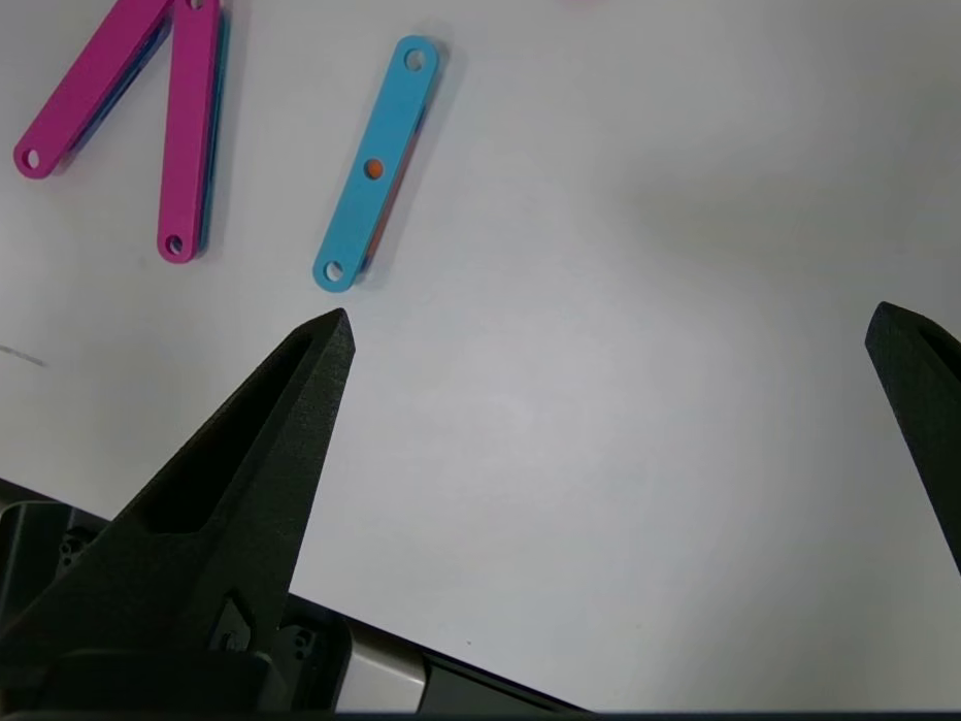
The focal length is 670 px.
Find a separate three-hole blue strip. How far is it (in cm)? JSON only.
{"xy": [413, 67], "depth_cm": 29.7}
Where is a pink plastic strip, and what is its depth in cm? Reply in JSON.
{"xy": [134, 18], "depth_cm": 30.8}
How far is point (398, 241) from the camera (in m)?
0.317
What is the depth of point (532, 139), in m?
0.300
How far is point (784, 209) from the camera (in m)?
0.288
